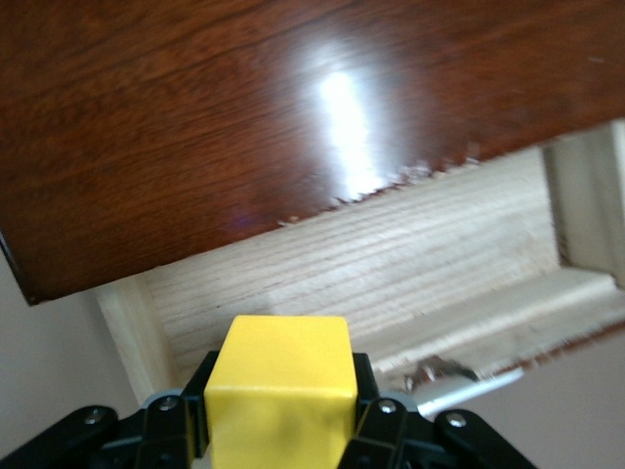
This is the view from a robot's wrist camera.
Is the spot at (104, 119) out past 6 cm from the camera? Yes
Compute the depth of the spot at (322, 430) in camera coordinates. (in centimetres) 12.4 cm
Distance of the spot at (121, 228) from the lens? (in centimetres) 15.6 cm
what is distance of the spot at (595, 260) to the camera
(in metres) 0.270 m
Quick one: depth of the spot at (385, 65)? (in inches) 6.4 in
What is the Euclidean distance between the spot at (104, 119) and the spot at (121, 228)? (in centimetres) 4.4 cm
